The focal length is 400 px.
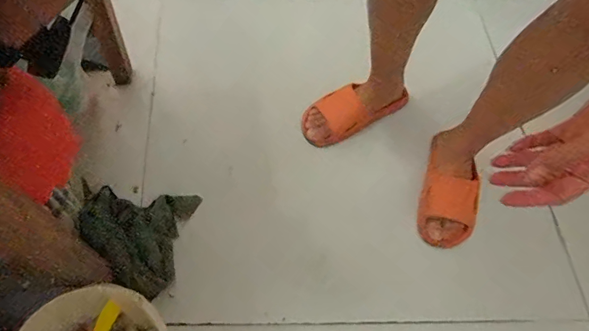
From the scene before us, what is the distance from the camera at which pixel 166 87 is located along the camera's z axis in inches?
34.81

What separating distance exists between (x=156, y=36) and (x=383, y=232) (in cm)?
66.9

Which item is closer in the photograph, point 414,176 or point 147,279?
point 147,279

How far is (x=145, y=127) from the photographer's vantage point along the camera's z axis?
2.718ft

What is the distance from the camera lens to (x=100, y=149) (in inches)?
29.85

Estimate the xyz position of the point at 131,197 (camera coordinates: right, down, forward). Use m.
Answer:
(-0.318, 0.062, 0.739)

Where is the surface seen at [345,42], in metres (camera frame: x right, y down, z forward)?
(0.116, -0.290, 0.974)

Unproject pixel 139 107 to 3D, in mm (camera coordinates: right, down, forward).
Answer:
(-341, -128, 844)

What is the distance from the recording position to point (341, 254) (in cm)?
83.5

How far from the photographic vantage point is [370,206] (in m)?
0.90

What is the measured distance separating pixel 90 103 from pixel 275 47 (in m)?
0.45

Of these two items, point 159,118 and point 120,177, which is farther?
point 159,118

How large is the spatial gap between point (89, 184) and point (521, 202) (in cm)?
66.5

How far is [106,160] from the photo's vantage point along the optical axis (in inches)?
29.58

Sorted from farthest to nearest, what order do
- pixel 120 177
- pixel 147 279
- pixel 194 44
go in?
1. pixel 194 44
2. pixel 120 177
3. pixel 147 279

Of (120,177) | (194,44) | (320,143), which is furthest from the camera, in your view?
(194,44)

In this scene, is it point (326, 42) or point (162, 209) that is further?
point (326, 42)

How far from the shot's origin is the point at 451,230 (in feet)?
2.53

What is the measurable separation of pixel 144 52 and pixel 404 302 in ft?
2.46

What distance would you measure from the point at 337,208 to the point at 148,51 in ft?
1.81

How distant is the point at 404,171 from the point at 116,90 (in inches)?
26.54

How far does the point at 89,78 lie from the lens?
78.9 centimetres

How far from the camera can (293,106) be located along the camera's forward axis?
3.094ft
